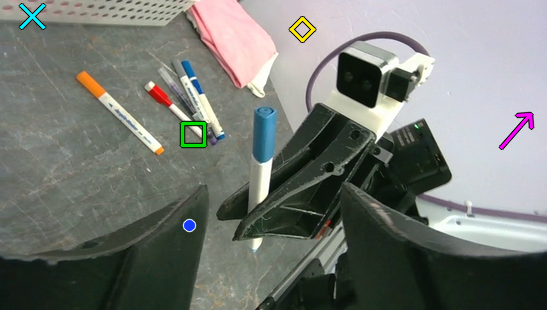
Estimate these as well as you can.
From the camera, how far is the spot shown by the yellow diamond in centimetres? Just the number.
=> 75.7
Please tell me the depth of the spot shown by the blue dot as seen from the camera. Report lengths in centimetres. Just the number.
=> 11.4
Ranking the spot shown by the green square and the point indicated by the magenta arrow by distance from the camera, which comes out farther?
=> point indicated by the magenta arrow
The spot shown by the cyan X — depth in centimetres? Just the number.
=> 28.1
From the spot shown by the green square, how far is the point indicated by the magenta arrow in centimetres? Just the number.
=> 65.5
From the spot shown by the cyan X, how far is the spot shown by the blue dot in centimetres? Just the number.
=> 31.9
